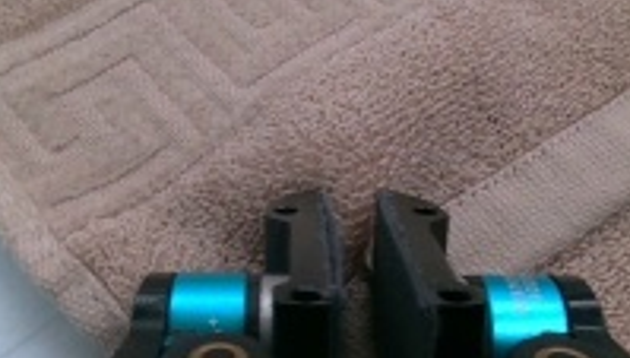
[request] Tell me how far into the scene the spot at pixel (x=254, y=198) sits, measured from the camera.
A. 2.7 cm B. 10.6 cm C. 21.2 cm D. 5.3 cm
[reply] B.
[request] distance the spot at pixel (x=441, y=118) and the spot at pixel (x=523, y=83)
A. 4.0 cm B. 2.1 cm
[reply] B.
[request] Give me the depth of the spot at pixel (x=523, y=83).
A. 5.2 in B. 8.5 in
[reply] A.
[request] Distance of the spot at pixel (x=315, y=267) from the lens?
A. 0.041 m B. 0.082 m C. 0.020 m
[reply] B.
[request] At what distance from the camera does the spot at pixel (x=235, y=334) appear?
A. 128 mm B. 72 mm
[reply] B.
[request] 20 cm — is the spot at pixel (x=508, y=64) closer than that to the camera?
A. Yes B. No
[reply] A.
